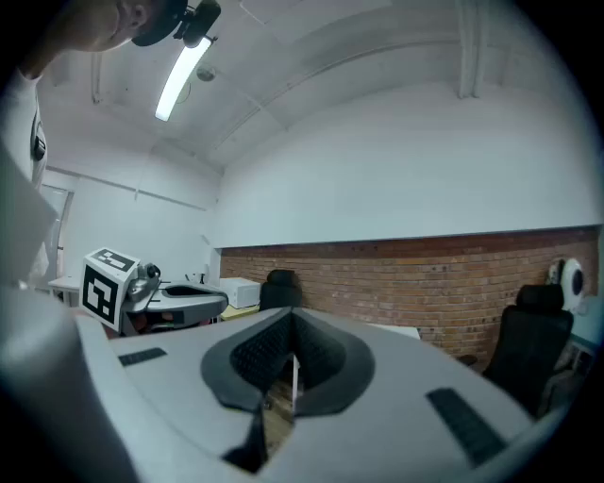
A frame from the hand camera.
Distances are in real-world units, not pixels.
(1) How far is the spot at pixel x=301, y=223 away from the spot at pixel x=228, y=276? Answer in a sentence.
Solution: distance from the spot at pixel x=301, y=223 to the spot at pixel x=228, y=276 is roughly 160.4 cm
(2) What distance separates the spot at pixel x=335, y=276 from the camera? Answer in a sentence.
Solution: The picture puts the spot at pixel x=335, y=276 at a depth of 119.8 cm.
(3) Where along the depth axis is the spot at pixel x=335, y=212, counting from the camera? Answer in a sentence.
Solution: From where the picture was taken, the spot at pixel x=335, y=212 is about 113.0 cm away.
